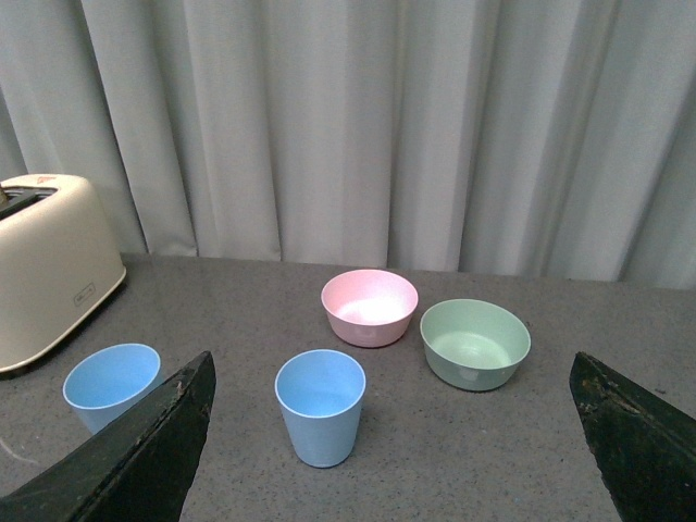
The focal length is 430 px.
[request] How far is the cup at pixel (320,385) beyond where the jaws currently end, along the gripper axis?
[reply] 0.222 m
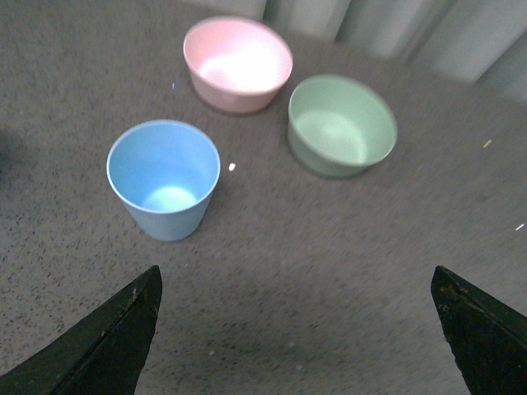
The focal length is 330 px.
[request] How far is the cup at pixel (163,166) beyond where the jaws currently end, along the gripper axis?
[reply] 0.178 m
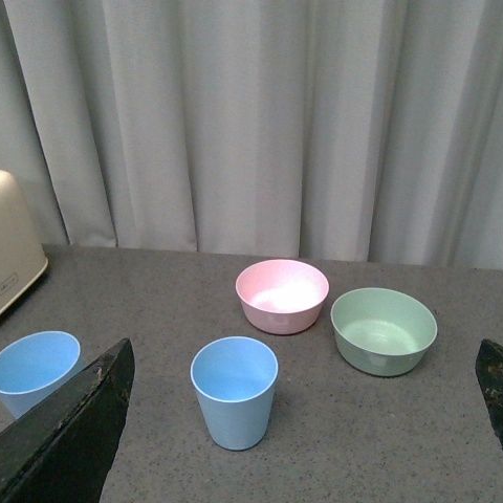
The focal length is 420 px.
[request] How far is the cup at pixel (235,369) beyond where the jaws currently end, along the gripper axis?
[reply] 0.223 m
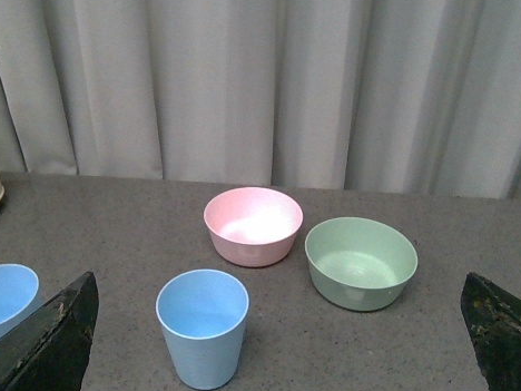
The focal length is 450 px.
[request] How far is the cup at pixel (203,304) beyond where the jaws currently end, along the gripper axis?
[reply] 0.224 m
